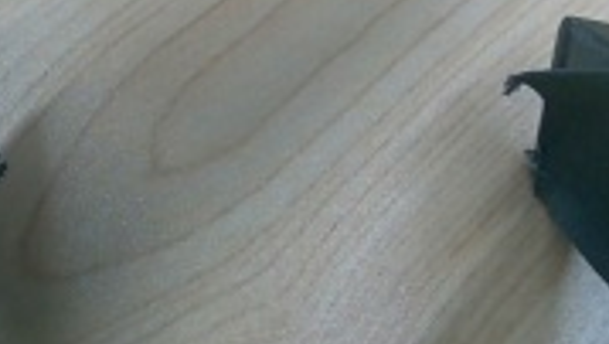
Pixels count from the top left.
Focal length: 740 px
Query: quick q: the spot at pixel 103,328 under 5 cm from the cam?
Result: nope
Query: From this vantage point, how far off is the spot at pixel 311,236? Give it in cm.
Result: 10.3 cm, roughly.
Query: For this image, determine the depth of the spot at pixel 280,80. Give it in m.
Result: It's 0.109 m away.
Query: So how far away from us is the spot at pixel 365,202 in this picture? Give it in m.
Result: 0.105 m from the camera.
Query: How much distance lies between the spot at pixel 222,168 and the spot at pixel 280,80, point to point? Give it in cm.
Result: Looks like 1.6 cm.
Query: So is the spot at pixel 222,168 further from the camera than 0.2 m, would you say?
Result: nope
